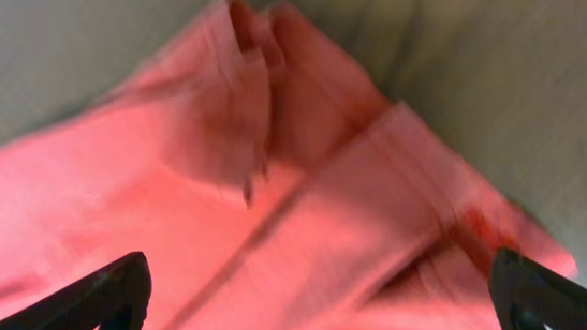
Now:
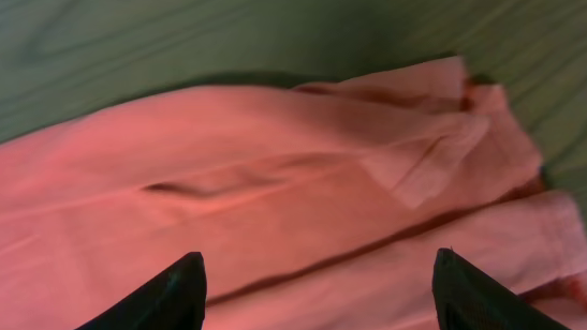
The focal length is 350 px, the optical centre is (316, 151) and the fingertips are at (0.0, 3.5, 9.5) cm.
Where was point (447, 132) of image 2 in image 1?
[229, 93]
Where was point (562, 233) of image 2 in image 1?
[418, 162]
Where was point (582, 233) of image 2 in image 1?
[441, 148]
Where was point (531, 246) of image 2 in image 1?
[390, 200]
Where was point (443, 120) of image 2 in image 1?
[225, 78]
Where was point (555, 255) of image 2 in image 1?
[421, 196]
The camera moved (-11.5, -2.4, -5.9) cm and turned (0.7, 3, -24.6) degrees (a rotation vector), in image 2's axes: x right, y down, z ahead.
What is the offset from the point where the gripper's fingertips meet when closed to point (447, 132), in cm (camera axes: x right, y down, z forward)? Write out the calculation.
Same point in image 1: (229, 93)
Lens distortion: small
Without the rotation = (229, 93) rotated by (-0.7, -3, 24.6) degrees = (242, 61)
Parallax in x = 242 - 447 = -205 px
Pixels from centre = 242 - 316 = -74 px
Depth = (focal length * move right - pixels from centre * move ahead) / parallax = (350 * (-11.5) - (-74) * (-5.9)) / (-205) = (-4025 - 436.6) / (-205) = -4461.6 / (-205) = 21.8 cm
Right of the camera = (x - centre x) * depth / focal length = (447 - 316) * 21.8 / 350 = 8.2 cm
Down from the camera = (y - centre y) * depth / focal length = (132 - 151) * 21.8 / 350 = -1.2 cm
From the fingertips = (right, down, depth) - fingertips = (8.2, -1.2, 21.8) - (0.0, 3.5, 9.5) = (8.2, -4.7, 12.3) cm
Would the fingertips close on that exact spot? no
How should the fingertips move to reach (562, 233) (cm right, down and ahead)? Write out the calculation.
Same point in image 1: (418, 162)
Lens distortion: small
Without the rotation = (418, 162) rotated by (-0.7, -3, 24.6) degrees = (385, 203)
Parallax in x = 385 - 562 = -177 px
Pixels from centre = 385 - 316 = 69 px
Depth = (focal length * move right - pixels from centre * move ahead) / parallax = (350 * (-11.5) - 69 * (-5.9)) / (-177) = (-4025 - (-407.1)) / (-177) = -3617.9 / (-177) = 20.4 cm
Right of the camera: about 14.6 cm
Down from the camera: about 4.8 cm
From the fingertips = (right, down, depth) - fingertips = (14.6, 4.8, 20.4) - (0.0, 3.5, 9.5) = (14.6, 1.3, 10.9) cm
Would the fingertips close on that exact spot? no
